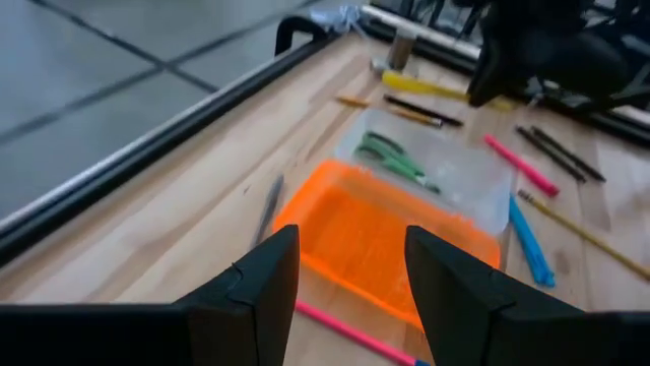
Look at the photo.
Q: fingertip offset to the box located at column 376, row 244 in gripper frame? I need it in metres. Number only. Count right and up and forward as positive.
(0.042, -0.127, 0.219)
